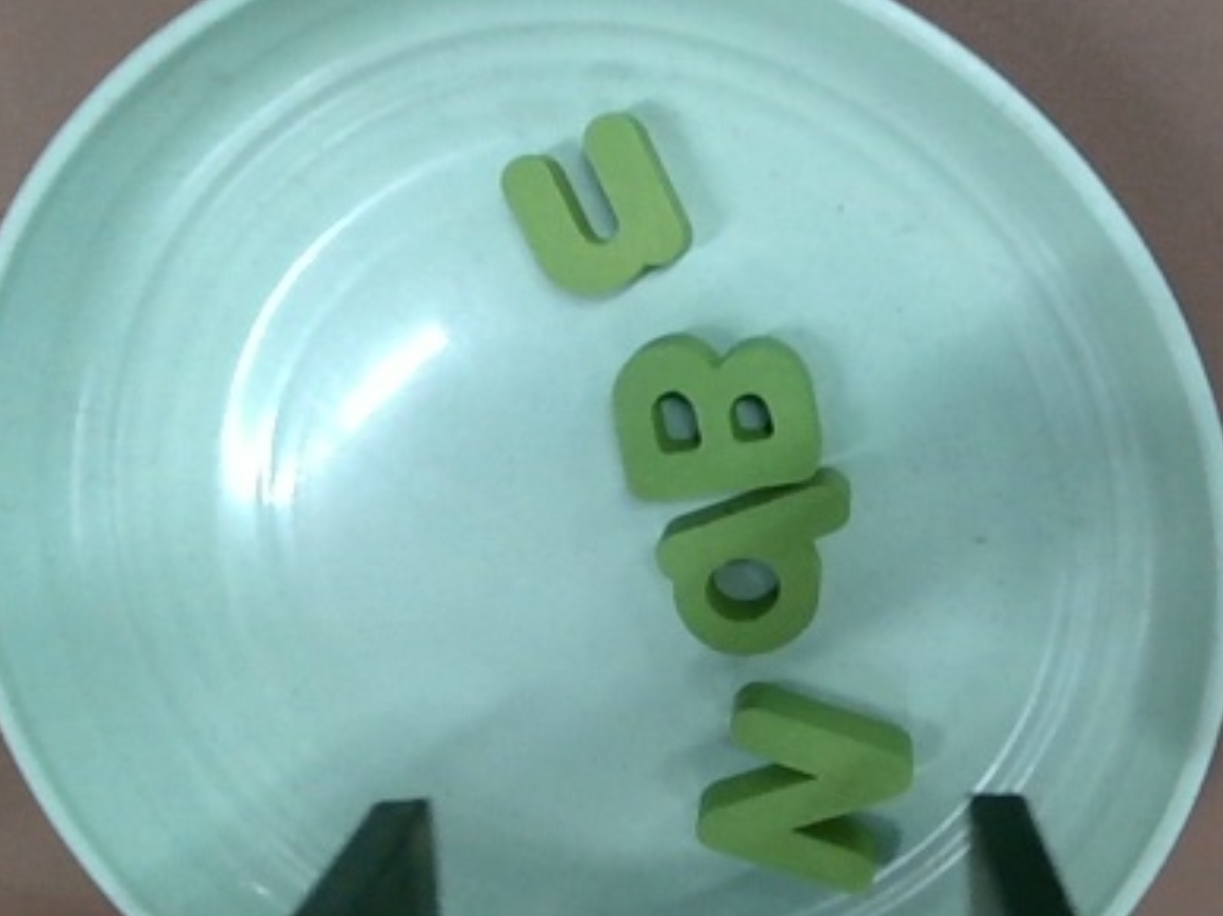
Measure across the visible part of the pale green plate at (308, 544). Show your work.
True size ~ 19.3 cm
Edge pixels: (40, 168), (1157, 868)
Size in pixels = sqrt((1157 - 40)**2 + (868 - 168)**2) = 1318 px
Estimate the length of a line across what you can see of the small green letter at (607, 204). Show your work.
True size ~ 2.3 cm
Edge pixels: (529, 244), (664, 176)
Size in pixels = sqrt((664 - 529)**2 + (244 - 176)**2) = 151 px
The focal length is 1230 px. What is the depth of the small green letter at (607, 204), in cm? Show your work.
Depth = focal length * true size / size in pixels = 1230 * 2.3 / 151 = 18.7 cm
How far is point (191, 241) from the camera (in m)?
0.195
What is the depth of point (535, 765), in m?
0.219
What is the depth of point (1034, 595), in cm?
19.8
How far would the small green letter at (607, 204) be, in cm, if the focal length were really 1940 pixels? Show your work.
Depth = focal length * true size / size in pixels = 1940 * 2.3 / 151 = 29.5 cm
